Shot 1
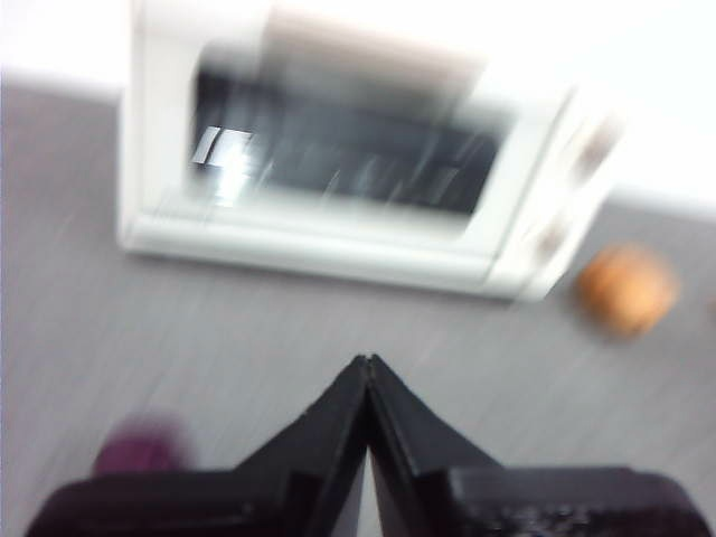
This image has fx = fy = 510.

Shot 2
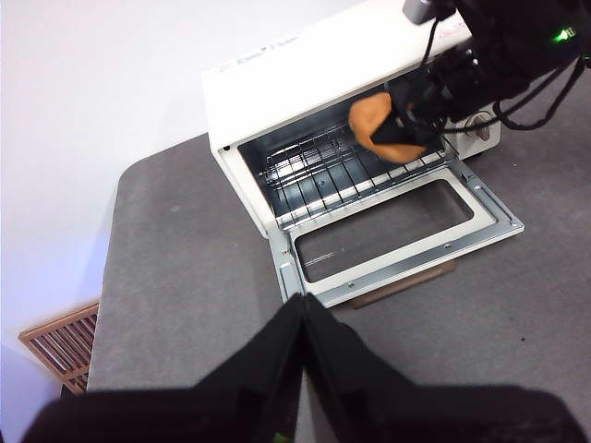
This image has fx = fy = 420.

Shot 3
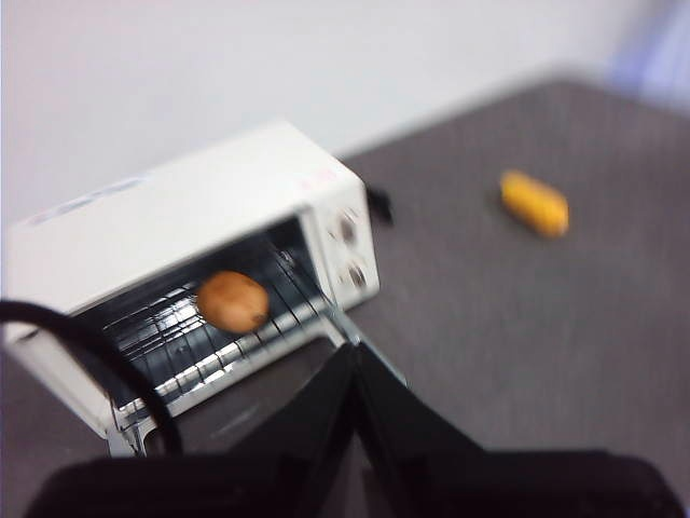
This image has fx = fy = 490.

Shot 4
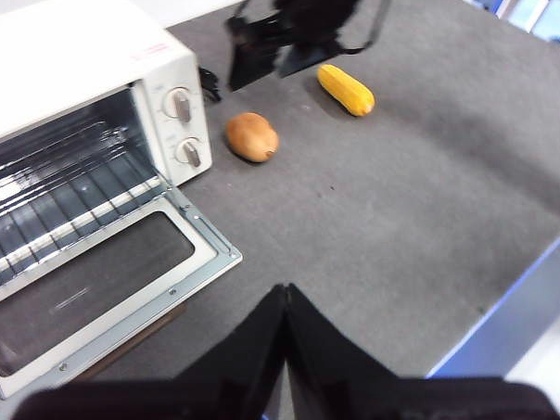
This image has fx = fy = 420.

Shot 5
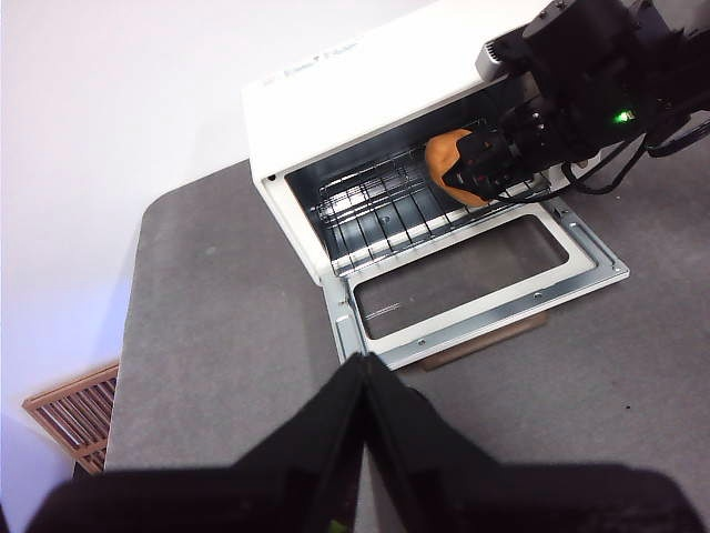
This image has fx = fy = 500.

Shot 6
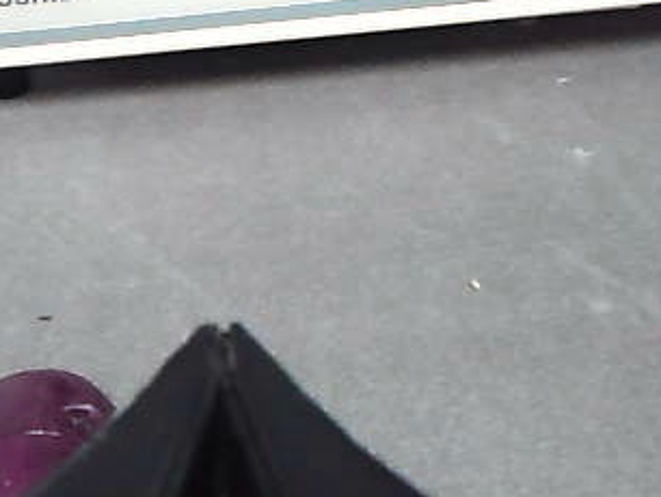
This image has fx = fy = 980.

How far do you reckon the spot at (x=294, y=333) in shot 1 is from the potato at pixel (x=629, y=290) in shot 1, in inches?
Roughly 11.7 inches.
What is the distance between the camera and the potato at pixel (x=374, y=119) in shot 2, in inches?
Estimated at 19.2 inches.
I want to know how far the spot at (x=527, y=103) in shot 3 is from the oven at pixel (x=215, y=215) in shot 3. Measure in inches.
approx 30.0 inches
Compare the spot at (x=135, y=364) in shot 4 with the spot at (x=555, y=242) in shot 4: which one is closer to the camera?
It's the spot at (x=135, y=364) in shot 4.
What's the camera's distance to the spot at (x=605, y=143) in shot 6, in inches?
14.6 inches, roughly.
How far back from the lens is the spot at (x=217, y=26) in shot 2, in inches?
Roughly 31.3 inches.
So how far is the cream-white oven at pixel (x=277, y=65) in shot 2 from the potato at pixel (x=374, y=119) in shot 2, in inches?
Roughly 6.9 inches in a straight line.
